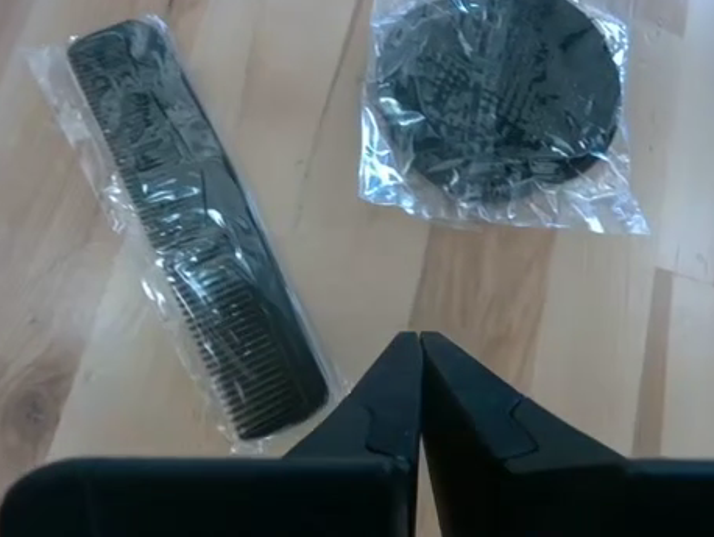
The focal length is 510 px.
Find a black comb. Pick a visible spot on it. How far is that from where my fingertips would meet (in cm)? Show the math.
Where the fingertips would meet: at (426, 356), depth ≈ 11.0 cm
Black comb: at (217, 264), depth ≈ 14.5 cm
Ahead = object depth − fingertip depth = 14.5 − 11.0 = 3.5 cm
Right of the fingertips ≈ -5.7 cm
Down from the fingertips ≈ -2.0 cm
Distance = √(ahead² + right² + down²) = √(3.5² + (-5.7)² + (-2.0)²) = 7.0 cm
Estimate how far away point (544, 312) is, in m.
0.17
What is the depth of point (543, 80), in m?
0.17
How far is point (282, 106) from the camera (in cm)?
15.8
